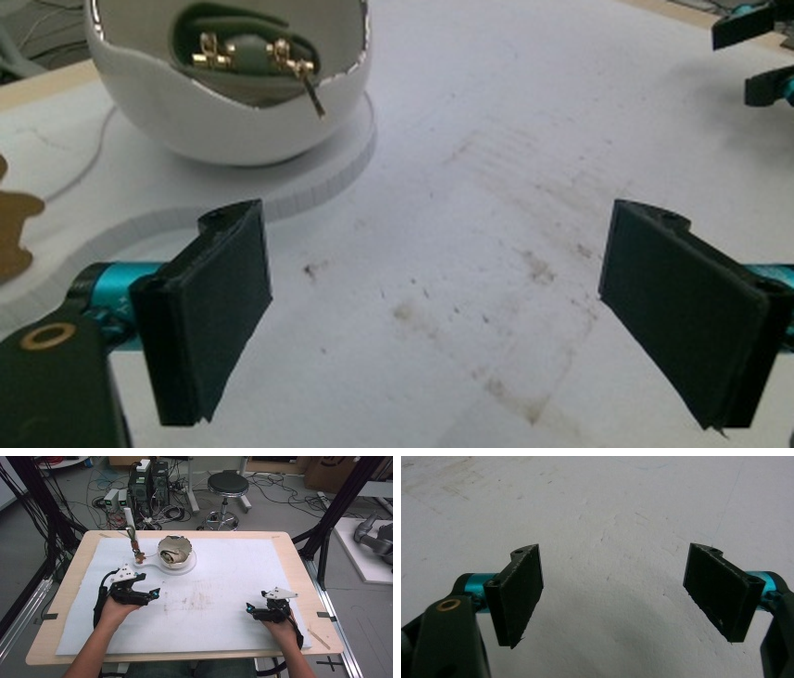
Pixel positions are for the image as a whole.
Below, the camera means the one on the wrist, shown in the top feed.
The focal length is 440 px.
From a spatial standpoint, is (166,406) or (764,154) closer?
(166,406)

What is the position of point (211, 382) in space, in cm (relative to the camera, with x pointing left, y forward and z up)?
(3.2, 7.6, -2.8)

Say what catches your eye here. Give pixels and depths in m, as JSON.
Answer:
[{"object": "bowl", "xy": [171, 109], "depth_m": 0.191}]

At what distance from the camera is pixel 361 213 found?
24.5 centimetres

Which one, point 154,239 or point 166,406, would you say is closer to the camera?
point 166,406

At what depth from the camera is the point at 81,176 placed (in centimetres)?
23.3

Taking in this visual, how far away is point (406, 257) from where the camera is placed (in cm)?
22.5

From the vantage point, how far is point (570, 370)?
189 mm

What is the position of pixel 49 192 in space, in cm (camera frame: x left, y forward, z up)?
(18.1, 22.6, 1.6)

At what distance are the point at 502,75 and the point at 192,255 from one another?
33.7 cm

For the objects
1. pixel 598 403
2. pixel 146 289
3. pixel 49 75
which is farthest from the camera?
pixel 49 75

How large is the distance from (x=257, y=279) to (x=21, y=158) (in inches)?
10.17

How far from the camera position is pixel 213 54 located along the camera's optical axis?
19.0 cm

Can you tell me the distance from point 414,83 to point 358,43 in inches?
4.74

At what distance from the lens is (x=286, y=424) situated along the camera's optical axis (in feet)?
0.550

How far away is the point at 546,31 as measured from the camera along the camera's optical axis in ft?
1.419

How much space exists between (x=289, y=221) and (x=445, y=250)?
0.280 feet

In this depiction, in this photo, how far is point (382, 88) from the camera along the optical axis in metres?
0.338
